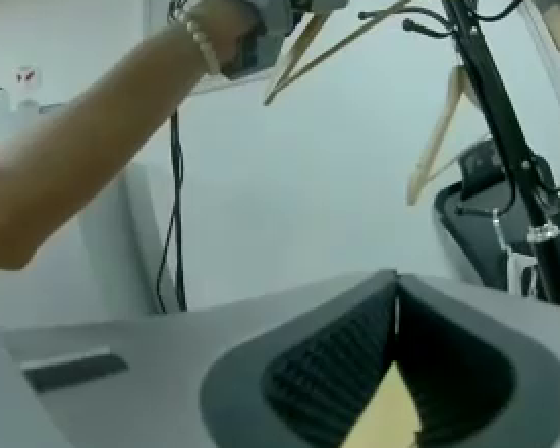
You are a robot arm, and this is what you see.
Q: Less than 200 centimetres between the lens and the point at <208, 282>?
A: yes
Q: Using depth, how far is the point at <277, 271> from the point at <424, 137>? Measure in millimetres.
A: 696 millimetres
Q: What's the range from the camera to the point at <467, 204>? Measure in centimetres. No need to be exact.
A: 95 centimetres, roughly.
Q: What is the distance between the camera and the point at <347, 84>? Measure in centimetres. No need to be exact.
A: Roughly 100 centimetres from the viewpoint.
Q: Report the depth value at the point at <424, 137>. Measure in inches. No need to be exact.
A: Approximately 40 inches.
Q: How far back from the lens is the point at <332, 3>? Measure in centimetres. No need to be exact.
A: It's 29 centimetres away.
